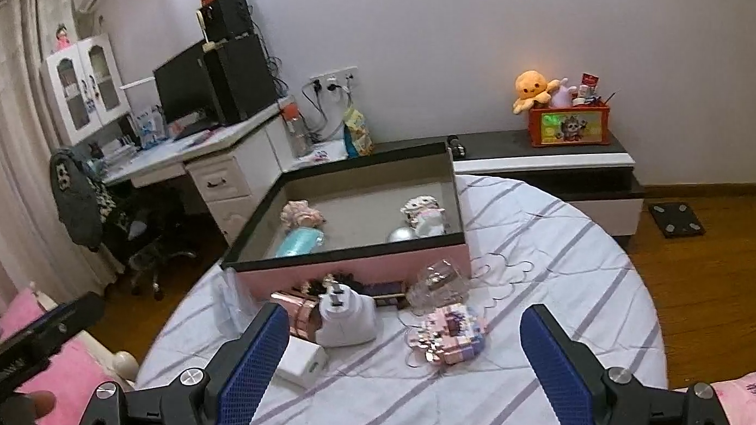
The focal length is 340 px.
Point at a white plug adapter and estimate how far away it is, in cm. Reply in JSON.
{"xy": [347, 315], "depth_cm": 27.7}
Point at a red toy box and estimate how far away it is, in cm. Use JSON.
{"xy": [570, 124], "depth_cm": 115.3}
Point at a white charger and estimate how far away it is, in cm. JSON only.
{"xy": [303, 361], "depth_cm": 26.6}
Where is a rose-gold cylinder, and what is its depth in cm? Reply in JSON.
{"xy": [298, 309], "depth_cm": 29.6}
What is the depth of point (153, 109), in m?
1.753
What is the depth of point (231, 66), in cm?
119.1
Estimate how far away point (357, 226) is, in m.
0.454
